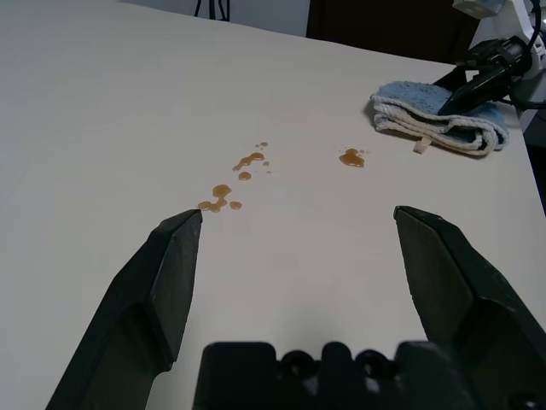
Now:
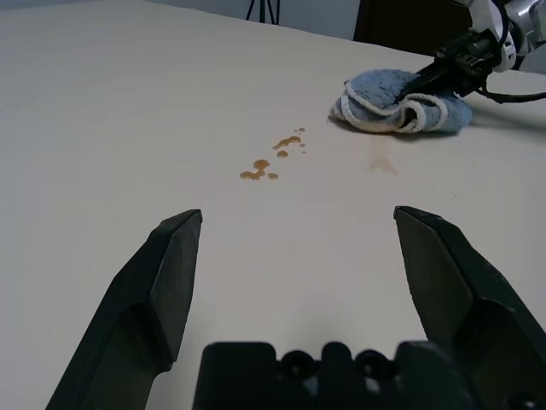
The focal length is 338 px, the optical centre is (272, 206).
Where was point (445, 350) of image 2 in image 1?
on the gripper
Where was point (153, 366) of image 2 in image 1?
on the gripper
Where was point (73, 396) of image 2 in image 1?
on the gripper
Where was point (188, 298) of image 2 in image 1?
on the gripper
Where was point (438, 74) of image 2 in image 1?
moved
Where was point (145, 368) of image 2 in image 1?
on the gripper
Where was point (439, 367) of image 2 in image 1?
on the gripper
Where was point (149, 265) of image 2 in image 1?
on the gripper
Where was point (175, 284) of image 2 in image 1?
on the gripper
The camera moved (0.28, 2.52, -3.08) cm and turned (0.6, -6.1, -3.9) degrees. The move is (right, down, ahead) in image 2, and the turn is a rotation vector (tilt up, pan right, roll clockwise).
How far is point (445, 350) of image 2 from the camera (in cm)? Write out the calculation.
Match in image 1: it moves with the camera, so can't triangulate
Estimated depth ~ 6.2 cm
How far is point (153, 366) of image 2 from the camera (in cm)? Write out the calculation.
Match in image 1: it moves with the camera, so can't triangulate
Estimated depth ~ 8.6 cm
